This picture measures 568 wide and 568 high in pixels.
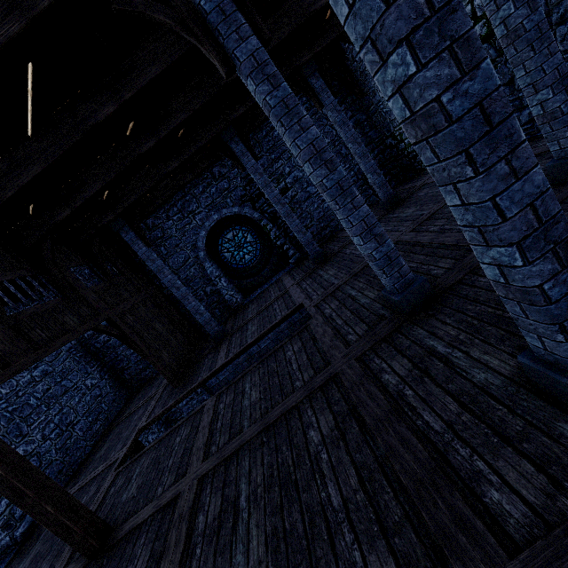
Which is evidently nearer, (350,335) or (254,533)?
(254,533)

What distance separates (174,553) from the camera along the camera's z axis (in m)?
3.41

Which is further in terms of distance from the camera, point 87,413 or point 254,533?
point 87,413

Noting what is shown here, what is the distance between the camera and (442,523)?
201 centimetres

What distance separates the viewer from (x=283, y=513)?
293cm

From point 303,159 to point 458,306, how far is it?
2.84 m

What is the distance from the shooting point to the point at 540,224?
62.6 inches

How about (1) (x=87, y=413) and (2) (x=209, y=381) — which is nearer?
(2) (x=209, y=381)

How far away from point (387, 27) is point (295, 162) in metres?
11.5

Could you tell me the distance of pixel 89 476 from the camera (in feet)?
25.2

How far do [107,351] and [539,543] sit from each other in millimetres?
14697

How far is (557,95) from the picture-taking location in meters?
3.92

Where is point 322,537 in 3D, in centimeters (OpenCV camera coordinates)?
(34, 222, 249)

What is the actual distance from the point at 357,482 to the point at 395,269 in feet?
8.88

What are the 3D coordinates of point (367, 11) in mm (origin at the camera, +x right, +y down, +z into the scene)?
(409, -1327, 1386)

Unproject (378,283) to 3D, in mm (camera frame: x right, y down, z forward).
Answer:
(1959, -9, 5887)

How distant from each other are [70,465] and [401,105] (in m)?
12.4

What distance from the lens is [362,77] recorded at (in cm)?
1101

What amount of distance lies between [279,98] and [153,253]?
7721mm

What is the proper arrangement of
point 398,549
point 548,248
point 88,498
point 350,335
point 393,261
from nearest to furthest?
point 548,248
point 398,549
point 393,261
point 350,335
point 88,498

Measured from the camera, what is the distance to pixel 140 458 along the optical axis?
21.3 ft

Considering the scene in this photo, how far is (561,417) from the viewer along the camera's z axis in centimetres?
208

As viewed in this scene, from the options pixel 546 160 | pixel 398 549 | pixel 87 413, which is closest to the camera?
pixel 398 549
